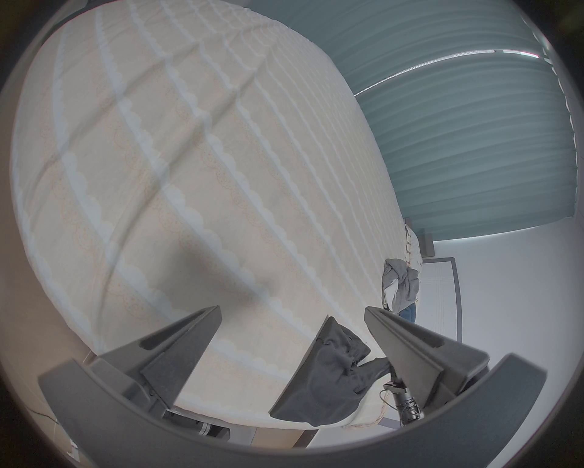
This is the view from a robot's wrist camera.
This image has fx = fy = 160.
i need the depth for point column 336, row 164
14.7 inches
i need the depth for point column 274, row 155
8.9 inches
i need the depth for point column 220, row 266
6.1 inches
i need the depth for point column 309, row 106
13.0 inches
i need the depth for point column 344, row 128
19.0 inches
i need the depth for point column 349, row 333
12.3 inches
